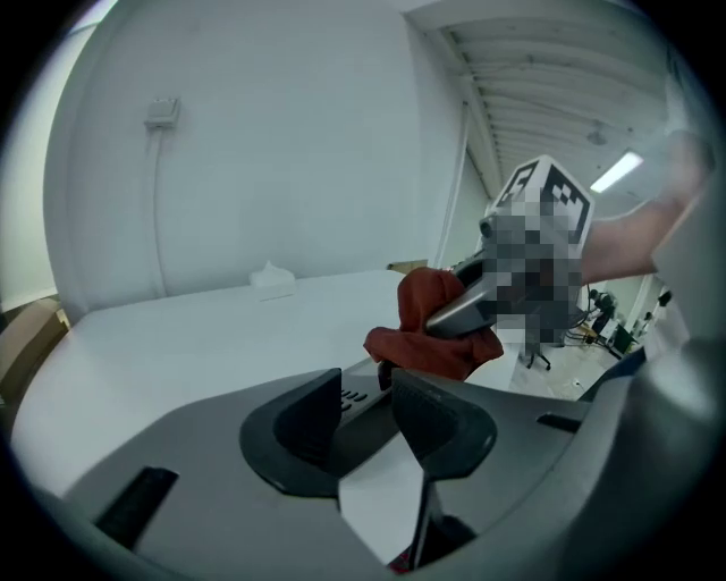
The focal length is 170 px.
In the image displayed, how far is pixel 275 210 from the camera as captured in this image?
495mm

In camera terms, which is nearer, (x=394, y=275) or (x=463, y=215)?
(x=394, y=275)

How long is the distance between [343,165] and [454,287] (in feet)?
2.243

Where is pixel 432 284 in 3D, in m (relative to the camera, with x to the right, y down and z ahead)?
(0.065, -0.004, 0.158)

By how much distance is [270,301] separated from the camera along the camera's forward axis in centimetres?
39.5

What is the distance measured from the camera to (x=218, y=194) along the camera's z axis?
360mm

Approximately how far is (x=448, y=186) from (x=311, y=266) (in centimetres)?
147.4

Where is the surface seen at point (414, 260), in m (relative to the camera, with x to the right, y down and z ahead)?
(0.391, -0.220, 1.305)

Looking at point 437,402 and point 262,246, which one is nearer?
point 437,402

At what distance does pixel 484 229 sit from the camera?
0.155m

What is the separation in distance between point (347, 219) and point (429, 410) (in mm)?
749

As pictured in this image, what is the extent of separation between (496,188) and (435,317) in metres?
4.566

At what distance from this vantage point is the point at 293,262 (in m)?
0.609

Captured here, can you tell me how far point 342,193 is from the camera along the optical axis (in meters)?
0.645

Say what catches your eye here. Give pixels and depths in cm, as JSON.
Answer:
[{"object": "cloth", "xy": [437, 335], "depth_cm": 15.2}]

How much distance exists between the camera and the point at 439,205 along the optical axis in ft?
4.372

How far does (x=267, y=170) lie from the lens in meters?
0.425

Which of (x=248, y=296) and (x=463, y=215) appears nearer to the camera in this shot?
(x=248, y=296)
